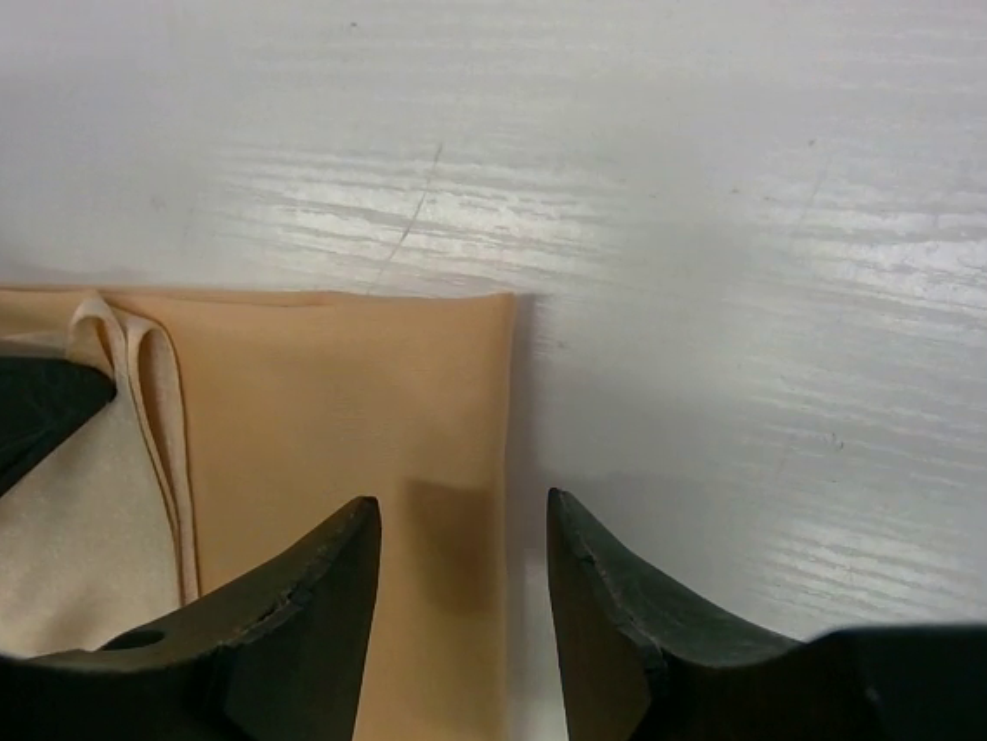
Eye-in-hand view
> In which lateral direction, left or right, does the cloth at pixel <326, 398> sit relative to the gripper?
left
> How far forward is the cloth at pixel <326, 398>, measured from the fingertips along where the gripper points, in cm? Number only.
3.6
